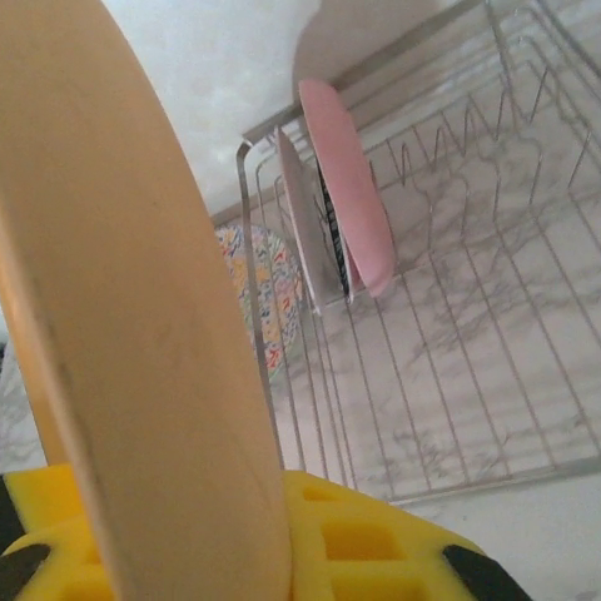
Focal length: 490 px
Would a person carrying the speckled floral plate at pixel (x=278, y=299) over to the dish rack at pixel (x=490, y=372) have to move it toward the right or the left side of the photo? -> Right.
what move in the camera's directions, left/right, up/down and forward/back, gets the pink plate at pixel (x=332, y=128) to where the dish rack at pixel (x=490, y=372) is? -> Right by 15 centimetres / down by 18 centimetres / forward by 7 centimetres.
On the screen, to get to the speckled floral plate at pixel (x=278, y=299), which vertical direction does the pink plate at pixel (x=332, y=128) need to take? -> Down.
would the speckled floral plate at pixel (x=278, y=299) travel farther from the camera or closer to it on its way to the pink plate at pixel (x=332, y=128)? -> Closer.
